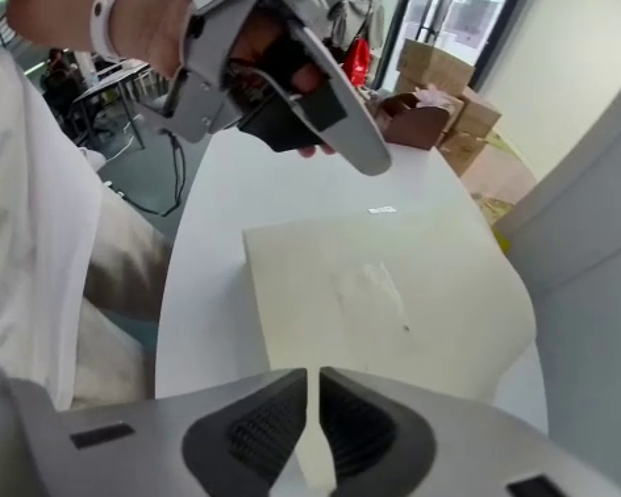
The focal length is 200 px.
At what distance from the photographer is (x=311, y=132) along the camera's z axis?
5.82 inches

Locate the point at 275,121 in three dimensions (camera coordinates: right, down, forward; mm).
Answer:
(-27, -102, 146)

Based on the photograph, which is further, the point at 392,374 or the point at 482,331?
the point at 482,331

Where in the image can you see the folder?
(384,289)

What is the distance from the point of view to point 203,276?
233 millimetres

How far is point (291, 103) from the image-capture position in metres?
0.104

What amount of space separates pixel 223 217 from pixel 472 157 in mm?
1350

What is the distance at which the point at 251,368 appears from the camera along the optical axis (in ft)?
0.613

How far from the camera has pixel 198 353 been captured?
0.186 meters

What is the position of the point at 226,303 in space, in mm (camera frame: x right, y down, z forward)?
(-100, 64, 220)

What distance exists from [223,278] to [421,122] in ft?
1.788

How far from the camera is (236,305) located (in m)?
0.220

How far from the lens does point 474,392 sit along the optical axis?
178 millimetres

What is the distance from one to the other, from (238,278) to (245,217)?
97 millimetres

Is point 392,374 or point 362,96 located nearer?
point 392,374

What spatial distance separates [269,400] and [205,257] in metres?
0.225

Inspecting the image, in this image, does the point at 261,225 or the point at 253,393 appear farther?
the point at 261,225

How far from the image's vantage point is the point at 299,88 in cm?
9.9
